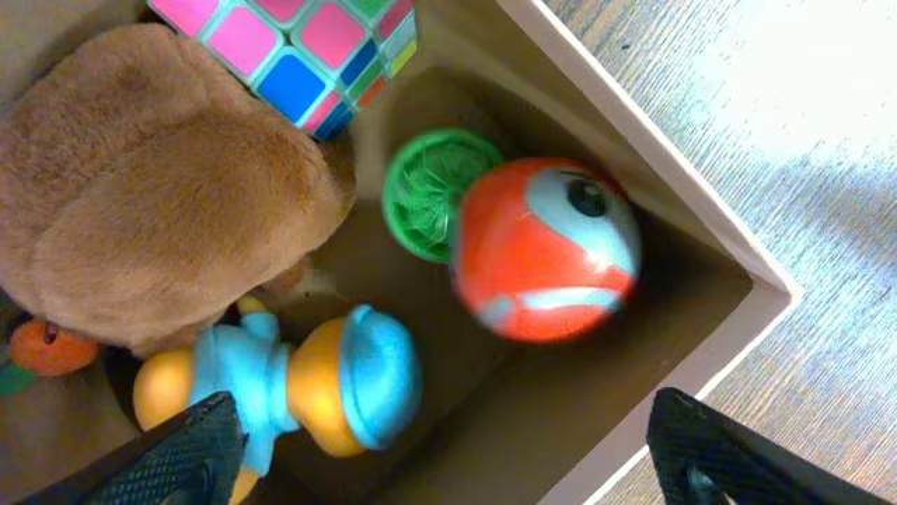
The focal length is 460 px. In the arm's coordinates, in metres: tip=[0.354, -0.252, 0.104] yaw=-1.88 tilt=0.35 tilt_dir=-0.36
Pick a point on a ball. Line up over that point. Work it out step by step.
Ball: pixel (547, 260)
Where the gripper would land: (443, 303)
Gap right in the image ≈ 0.029 m
Gap up in the image ≈ 0.028 m
Image right, in the arm's axes = (cos(yaw), sin(yaw)) = (cos(-1.88), sin(-1.88)) = (-0.304, -0.953)
Image up, in the arm's axes = (-sin(yaw), cos(yaw)) = (0.953, -0.304)
Move = gap right × image right + gap up × image up = 0.029 × (-0.304, -0.953) + 0.028 × (0.953, -0.304) = (0.018, -0.036) m
Goal = tip + move = (0.354, -0.252) + (0.018, -0.036) = (0.372, -0.288) m
Distance to move = √(0.018² + (-0.036)²) = 0.040 m
Lined up before moving (within 0.02 m)? 0.040 ≥ 0.02, so no
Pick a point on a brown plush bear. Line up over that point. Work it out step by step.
Brown plush bear: pixel (173, 195)
Where the gripper would land: (443, 303)
Gap right in the image ≈ -0.072 m
Gap up in the image ≈ 0.045 m
Image right, in the arm's axes = (cos(yaw), sin(yaw)) = (cos(-1.88), sin(-1.88)) = (-0.304, -0.953)
Image up, in the arm's axes = (-sin(yaw), cos(yaw)) = (0.953, -0.304)
Move = gap right × image right + gap up × image up = -0.072 × (-0.304, -0.953) + 0.045 × (0.953, -0.304) = (0.065, 0.055) m
Goal = tip + move = (0.354, -0.252) + (0.065, 0.055) = (0.419, -0.197) m
Distance to move = √(0.065² + 0.055²) = 0.085 m
Lined up before moving (within 0.02 m)? 0.085 ≥ 0.02, so no
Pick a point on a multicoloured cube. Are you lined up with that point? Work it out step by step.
Multicoloured cube: pixel (316, 54)
Where the gripper would land: (443, 303)
Gap right in the image ≈ -0.040 m
Gap up in the image ≈ 0.088 m
Image right, in the arm's axes = (cos(yaw), sin(yaw)) = (cos(-1.88), sin(-1.88)) = (-0.304, -0.953)
Image up, in the arm's axes = (-sin(yaw), cos(yaw)) = (0.953, -0.304)
Move = gap right × image right + gap up × image up = -0.040 × (-0.304, -0.953) + 0.088 × (0.953, -0.304) = (0.096, 0.011) m
Goal = tip + move = (0.354, -0.252) + (0.096, 0.011) = (0.450, -0.241) m
Distance to move = √(0.096² + 0.011²) = 0.097 m
Lined up (within 0.02 m)? 0.097 ≥ 0.02, so no
